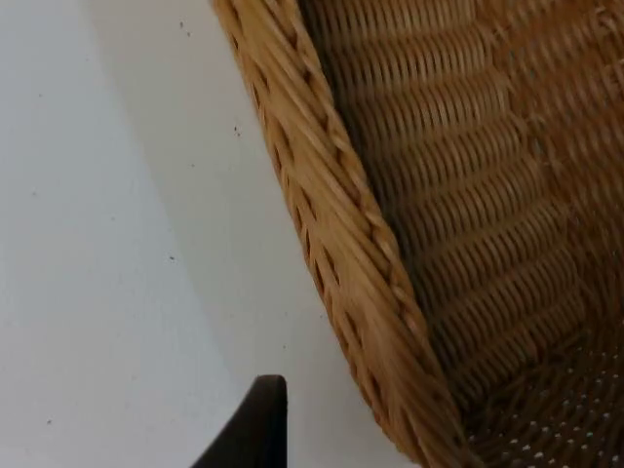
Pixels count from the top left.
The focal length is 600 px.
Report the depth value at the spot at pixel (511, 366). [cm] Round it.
I'd estimate 27 cm.
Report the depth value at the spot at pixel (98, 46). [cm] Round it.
I'd estimate 23 cm.
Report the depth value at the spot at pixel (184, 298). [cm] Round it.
I'd estimate 22 cm.
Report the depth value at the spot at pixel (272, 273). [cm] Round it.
I'd estimate 24 cm.
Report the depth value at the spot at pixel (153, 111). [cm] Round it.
I'd estimate 23 cm.
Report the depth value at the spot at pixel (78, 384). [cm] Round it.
I'd estimate 19 cm.
